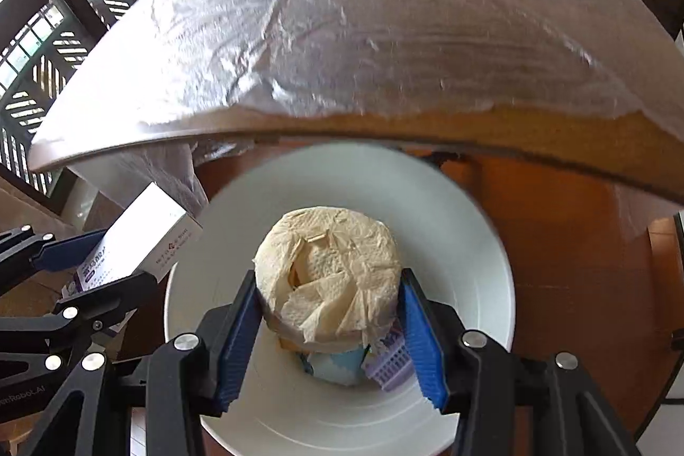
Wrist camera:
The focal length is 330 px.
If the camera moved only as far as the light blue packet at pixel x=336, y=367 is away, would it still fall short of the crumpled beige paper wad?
No
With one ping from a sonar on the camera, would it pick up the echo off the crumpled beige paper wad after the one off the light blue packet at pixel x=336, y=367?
No
